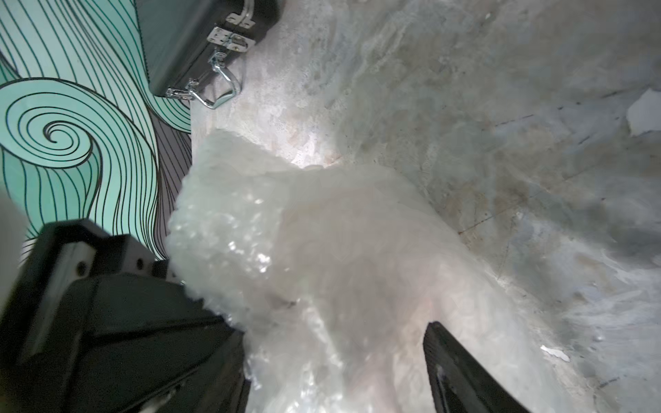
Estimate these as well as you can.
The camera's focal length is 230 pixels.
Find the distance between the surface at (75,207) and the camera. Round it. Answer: about 17 inches
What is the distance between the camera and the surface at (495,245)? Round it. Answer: about 5 inches
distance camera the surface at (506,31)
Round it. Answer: about 5 inches
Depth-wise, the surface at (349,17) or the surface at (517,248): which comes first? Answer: the surface at (517,248)
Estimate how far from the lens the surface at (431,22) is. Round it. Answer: about 6 inches
